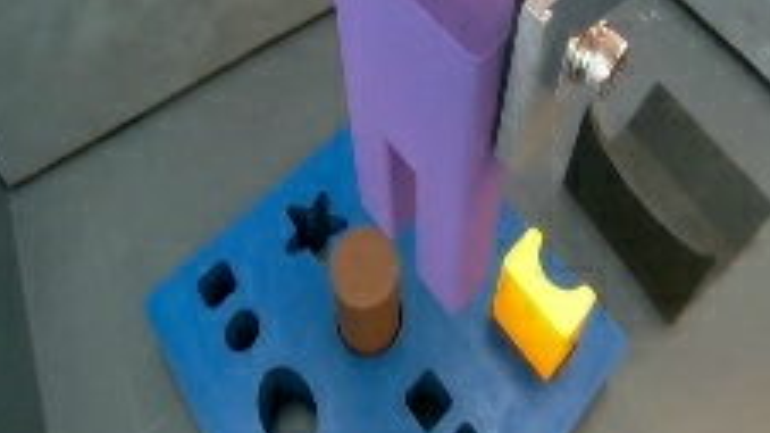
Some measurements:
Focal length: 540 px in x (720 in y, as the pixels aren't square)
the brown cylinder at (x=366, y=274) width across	3.5 centimeters
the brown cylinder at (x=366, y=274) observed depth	30.9 centimeters
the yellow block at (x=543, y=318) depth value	30.3 centimeters
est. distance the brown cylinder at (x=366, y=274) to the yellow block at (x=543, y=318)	10.3 centimeters
